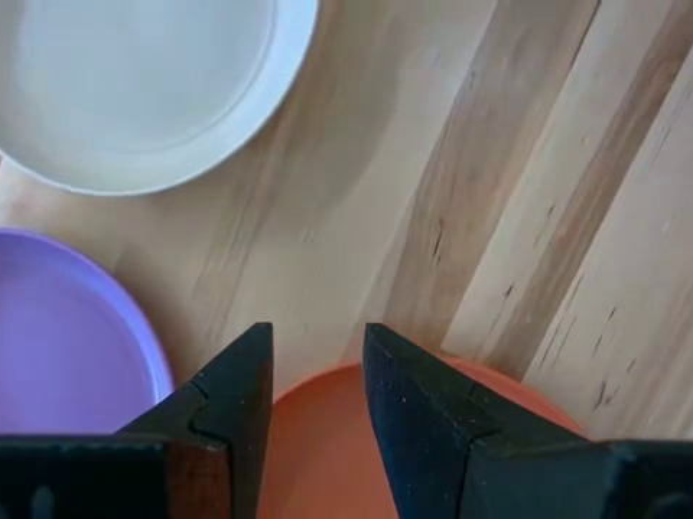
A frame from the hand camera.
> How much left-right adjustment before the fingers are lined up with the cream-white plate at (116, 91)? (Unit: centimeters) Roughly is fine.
Best guess: 10 cm to the left.
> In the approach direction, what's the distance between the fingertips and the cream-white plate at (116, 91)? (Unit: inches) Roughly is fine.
Close to 7 in.
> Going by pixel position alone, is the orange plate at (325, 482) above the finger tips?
No.
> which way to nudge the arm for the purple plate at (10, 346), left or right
I'd say left.
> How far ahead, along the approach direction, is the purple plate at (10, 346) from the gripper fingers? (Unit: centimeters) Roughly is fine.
14 cm forward.
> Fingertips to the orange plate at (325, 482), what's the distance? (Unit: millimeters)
I'd put it at 175 mm.
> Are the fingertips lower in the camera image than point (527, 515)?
No.
